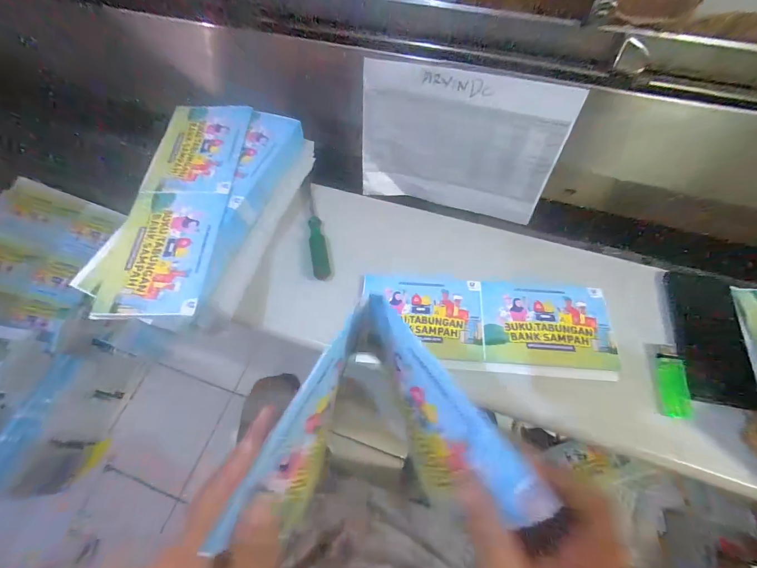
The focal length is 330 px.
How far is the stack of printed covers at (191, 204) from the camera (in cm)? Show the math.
Edge pixels: (264, 112), (139, 319)
Physical span ~ 31.9 cm
Span in the image = sqrt((264 - 139)**2 + (319 - 112)**2) = 242 px
Distance = focal length * physical span / span in the image = 330 * 31.9 / 242 = 43.5 cm
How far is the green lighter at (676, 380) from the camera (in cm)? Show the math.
Edge pixels: (667, 352), (677, 418)
Physical span ~ 7.6 cm
Span in the image = sqrt((677 - 667)**2 + (418 - 352)**2) = 67 px
Distance = focal length * physical span / span in the image = 330 * 7.6 / 67 = 37.4 cm
